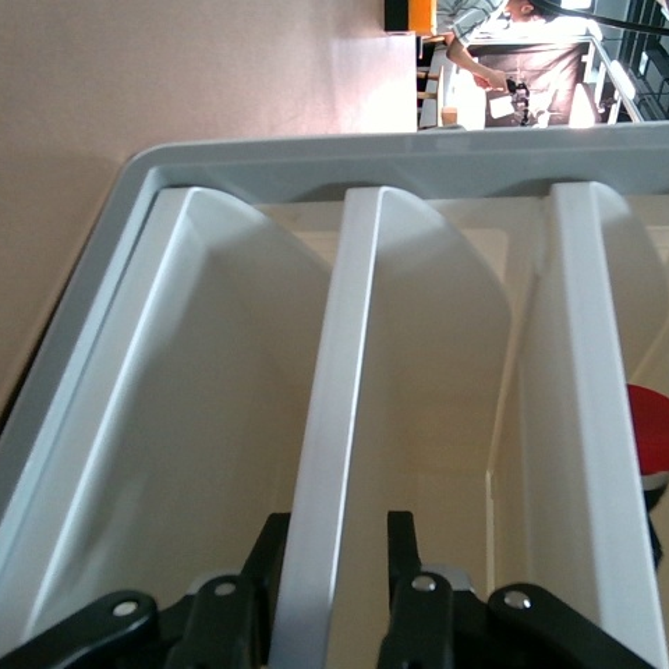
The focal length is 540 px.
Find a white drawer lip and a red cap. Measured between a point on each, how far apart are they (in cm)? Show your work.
White drawer lip: pixel (331, 446), depth ≈ 13.6 cm
Red cap: pixel (662, 432), depth ≈ 15.2 cm
Gap across the image ≈ 9.3 cm
Depth gap = 15.2 - 13.6 = 1.6 cm
Total distance = √(gap across the image² + depth gap²) = √(9.3² + 1.6²) = 9.4 cm
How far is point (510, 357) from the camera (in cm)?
22.3
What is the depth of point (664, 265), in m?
0.20
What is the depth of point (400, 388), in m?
0.23
